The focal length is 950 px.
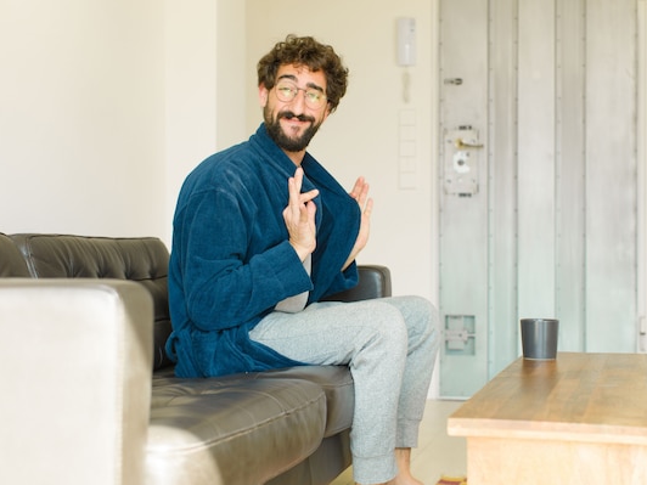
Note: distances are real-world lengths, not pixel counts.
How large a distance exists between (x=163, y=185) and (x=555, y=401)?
2.57 metres

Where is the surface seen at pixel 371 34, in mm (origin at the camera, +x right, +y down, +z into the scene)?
(259, -1120, 5094)

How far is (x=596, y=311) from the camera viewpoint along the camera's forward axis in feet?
16.1

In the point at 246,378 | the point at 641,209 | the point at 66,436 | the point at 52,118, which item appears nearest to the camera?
the point at 66,436

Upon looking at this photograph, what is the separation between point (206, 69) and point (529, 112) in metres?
1.84

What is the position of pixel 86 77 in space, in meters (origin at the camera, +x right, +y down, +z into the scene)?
(-0.84, -0.59, 3.37)

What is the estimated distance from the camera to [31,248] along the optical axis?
2.44m

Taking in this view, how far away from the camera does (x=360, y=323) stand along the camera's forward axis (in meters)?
2.39

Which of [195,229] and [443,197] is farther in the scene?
[443,197]

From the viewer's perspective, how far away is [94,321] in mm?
1496

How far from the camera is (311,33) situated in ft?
17.1

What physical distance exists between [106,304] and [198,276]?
2.74 ft

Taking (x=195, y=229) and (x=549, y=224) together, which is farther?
(x=549, y=224)

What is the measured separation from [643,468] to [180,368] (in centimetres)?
127

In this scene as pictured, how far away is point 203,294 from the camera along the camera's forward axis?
2.32 metres

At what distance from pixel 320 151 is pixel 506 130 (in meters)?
1.01

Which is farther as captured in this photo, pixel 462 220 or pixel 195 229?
pixel 462 220

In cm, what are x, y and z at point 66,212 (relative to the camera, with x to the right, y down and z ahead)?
(-88, -10, 324)

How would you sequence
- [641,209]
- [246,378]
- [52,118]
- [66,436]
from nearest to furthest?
[66,436] < [246,378] < [52,118] < [641,209]

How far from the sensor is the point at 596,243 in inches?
193

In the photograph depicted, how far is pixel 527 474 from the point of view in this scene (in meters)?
1.58

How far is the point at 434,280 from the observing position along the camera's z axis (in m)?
5.00

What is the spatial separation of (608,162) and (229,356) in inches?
122
